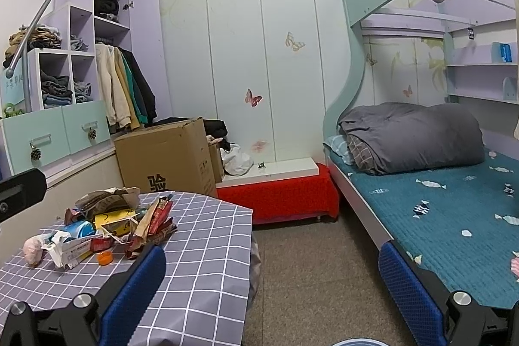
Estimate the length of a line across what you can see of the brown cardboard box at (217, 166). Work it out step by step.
Physical size ≈ 24.9 cm
Opposite edges: (213, 144), (220, 181)
Size in pixels = √((220 - 213)² + (181 - 144)²) = 38 px
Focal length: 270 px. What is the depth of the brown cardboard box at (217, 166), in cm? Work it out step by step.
Depth = focal length · physical size / size in pixels = 270 · 24.9 / 38 = 176.9 cm
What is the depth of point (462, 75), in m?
1.631
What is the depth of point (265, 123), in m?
1.947
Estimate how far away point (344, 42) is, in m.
1.769
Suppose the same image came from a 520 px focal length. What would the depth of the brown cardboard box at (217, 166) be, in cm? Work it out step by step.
Depth = focal length · physical size / size in pixels = 520 · 24.9 / 38 = 340.7 cm
